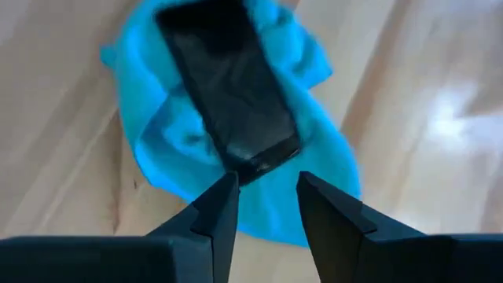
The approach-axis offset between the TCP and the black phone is 11 cm.
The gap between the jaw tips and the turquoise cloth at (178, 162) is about 10 cm.
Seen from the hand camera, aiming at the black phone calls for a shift up.
